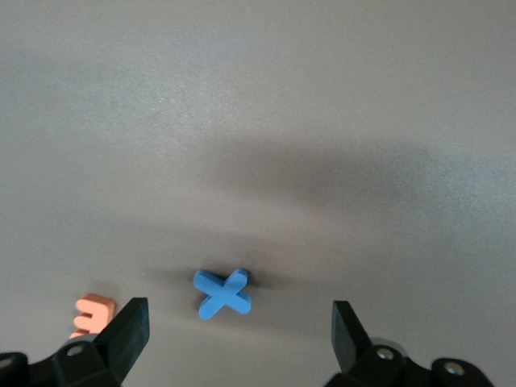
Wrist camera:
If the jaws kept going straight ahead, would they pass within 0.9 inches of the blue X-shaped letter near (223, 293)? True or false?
True
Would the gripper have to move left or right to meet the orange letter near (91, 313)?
left
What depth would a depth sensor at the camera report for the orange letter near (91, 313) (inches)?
7.5
